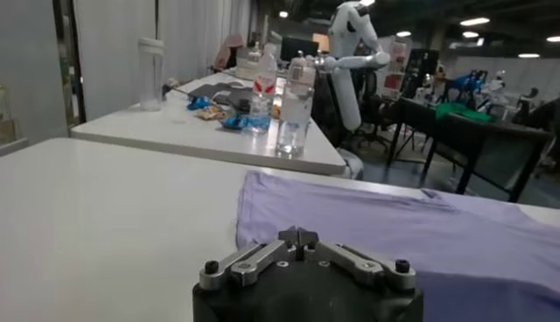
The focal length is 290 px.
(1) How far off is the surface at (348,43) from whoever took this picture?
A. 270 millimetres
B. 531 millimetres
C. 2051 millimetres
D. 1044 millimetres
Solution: C. 2051 millimetres
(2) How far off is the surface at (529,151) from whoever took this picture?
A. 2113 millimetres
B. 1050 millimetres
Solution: A. 2113 millimetres
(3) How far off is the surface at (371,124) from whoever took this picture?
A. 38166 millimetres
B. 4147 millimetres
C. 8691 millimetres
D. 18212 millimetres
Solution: B. 4147 millimetres
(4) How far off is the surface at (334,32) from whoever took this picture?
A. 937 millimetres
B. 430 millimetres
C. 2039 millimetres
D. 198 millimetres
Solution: C. 2039 millimetres
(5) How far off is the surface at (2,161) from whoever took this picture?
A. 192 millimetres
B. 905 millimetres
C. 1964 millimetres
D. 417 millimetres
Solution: D. 417 millimetres
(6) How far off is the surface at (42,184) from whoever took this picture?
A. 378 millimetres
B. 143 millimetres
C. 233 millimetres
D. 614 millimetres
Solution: A. 378 millimetres
